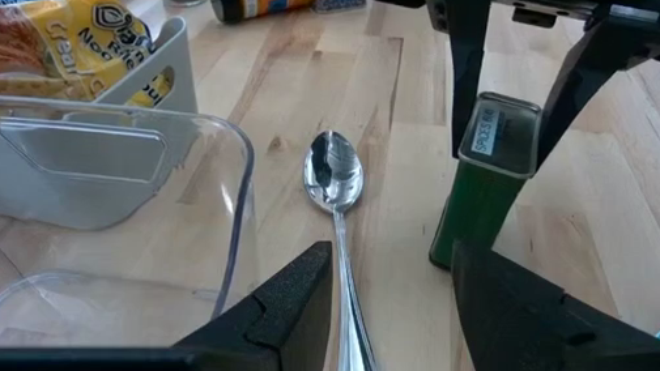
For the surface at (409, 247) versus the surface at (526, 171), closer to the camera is the surface at (526, 171).
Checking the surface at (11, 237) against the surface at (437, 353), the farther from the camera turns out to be the surface at (11, 237).
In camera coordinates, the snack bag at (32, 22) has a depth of 22.3 cm.
